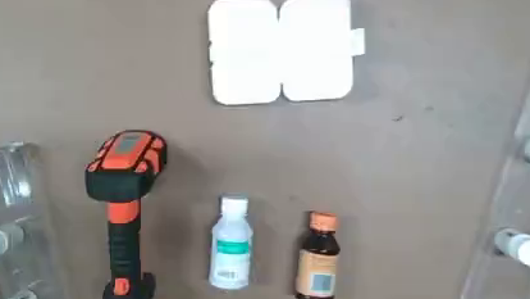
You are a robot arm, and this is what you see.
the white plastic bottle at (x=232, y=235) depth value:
538 millimetres.
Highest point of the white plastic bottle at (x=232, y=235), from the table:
44 millimetres.
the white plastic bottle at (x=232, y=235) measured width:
42 millimetres.
